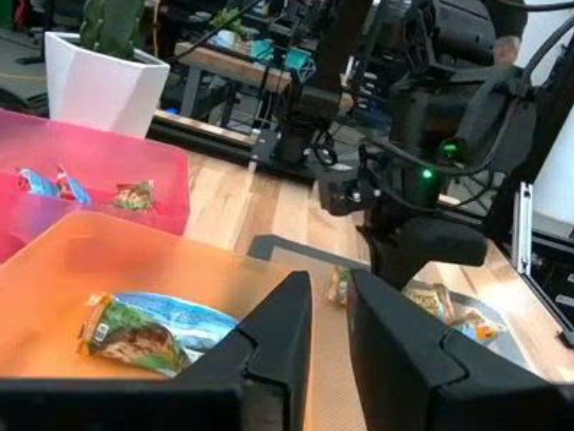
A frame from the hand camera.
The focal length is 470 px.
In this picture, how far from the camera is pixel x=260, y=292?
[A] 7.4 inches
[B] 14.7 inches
B
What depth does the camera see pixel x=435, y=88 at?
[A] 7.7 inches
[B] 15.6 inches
B
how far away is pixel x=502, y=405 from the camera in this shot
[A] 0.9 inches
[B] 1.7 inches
B
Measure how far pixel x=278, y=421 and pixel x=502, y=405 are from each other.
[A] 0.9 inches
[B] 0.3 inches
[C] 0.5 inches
A
